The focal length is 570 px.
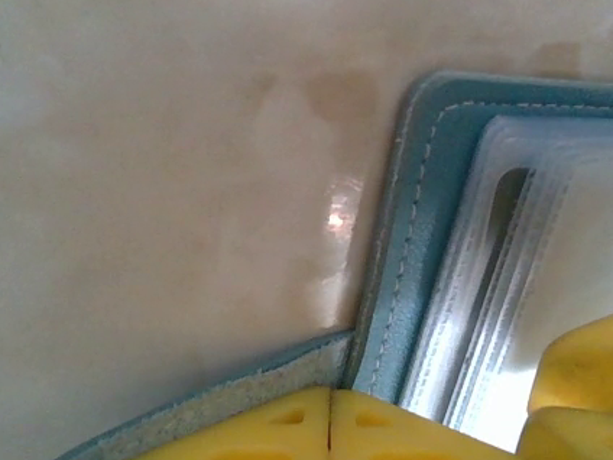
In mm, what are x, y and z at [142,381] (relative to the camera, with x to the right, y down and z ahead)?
(-22, 20, 77)

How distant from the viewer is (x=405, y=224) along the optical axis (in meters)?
0.080

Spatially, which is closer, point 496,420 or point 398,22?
point 398,22

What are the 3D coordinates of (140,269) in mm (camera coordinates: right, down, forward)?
(-20, 5, 68)

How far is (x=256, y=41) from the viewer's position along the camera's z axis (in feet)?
0.198

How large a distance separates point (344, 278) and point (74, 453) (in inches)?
1.65

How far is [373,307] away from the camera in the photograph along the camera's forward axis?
0.085 meters

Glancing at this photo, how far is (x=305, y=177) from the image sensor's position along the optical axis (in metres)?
0.072

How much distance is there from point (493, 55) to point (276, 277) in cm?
4.2

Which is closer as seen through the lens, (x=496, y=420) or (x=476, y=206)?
(x=476, y=206)

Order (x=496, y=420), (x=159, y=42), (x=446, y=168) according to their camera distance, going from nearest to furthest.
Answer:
(x=159, y=42), (x=446, y=168), (x=496, y=420)

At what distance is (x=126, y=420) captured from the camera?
0.258 feet

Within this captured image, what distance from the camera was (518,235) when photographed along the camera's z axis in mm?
85

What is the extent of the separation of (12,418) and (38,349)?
0.011 meters

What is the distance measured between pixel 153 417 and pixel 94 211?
30mm

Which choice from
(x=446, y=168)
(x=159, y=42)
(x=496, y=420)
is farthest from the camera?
(x=496, y=420)

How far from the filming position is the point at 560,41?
0.262ft

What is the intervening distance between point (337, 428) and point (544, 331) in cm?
4.5

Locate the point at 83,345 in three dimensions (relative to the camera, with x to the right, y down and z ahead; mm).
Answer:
(-27, 14, 70)

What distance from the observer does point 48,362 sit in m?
0.069

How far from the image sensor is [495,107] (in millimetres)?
76

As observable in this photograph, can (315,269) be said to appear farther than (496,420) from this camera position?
No

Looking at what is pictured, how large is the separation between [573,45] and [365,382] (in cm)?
6.0
